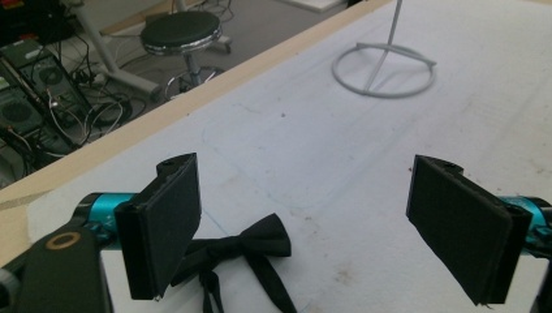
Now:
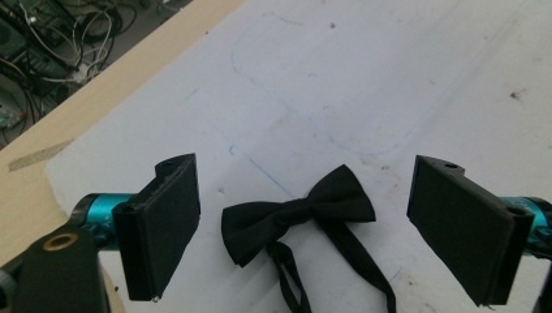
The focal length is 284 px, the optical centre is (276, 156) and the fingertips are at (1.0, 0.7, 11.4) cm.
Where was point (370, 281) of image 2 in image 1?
[283, 310]
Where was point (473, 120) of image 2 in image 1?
[380, 186]
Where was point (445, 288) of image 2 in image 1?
out of view
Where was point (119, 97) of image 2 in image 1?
[107, 157]
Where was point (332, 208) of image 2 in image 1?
[258, 244]
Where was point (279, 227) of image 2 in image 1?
[211, 257]
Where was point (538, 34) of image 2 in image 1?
[429, 129]
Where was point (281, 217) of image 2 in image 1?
[214, 249]
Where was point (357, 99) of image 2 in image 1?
[293, 167]
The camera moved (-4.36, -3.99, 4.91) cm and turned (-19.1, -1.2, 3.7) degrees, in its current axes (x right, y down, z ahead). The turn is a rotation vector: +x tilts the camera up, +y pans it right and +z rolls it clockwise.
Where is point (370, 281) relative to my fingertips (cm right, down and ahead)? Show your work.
Match in image 1: (283, 310)
Lens distortion: small
Without the rotation = (283, 310) rotated by (19.1, 1.2, -3.7) degrees = (294, 202)
Disparity in y = 202 - 281 = -79 px
Pixels from centre = 202 - 156 = 46 px
Depth = (focal length · move down - pixels from centre · move ahead) / disparity = (284 · (-3.99) - 46 · 4.91) / (-79) = (-1133.16 - 225.86) / (-79) = -1359.02 / (-79) = 17.2 cm
Right of the camera = (x - centre x) · depth / focal length = (370 - 276) · 17.2 / 284 = 5.7 cm
Down from the camera = (y - centre y) · depth / focal length = (281 - 156) · 17.2 / 284 = 7.6 cm
From the fingertips = (right, down, depth) - fingertips = (5.7, 7.6, 17.2) - (1.0, 0.7, 11.4) = (4.7, 6.9, 5.8) cm
If I closed now, would that point be between the fingertips? no
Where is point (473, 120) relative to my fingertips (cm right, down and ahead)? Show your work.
Match in image 1: (380, 186)
Lens distortion: small
Without the rotation = (380, 186) rotated by (19.1, 1.2, -3.7) degrees = (388, 83)
Disparity in x = 388 - 473 = -85 px
Pixels from centre = 388 - 276 = 112 px
Depth = (focal length · move right - pixels from centre · move ahead) / disparity = (284 · (-4.36) - 112 · 4.91) / (-85) = (-1238.24 - 549.92) / (-85) = -1788.16 / (-85) = 21.0 cm
Right of the camera ≈ 14.7 cm
Down from the camera ≈ -2.7 cm
From the fingertips = (right, down, depth) - fingertips = (14.7, -2.7, 21.0) - (1.0, 0.7, 11.4) = (13.7, -3.4, 9.6) cm
If I closed now, would that point be between the fingertips? no
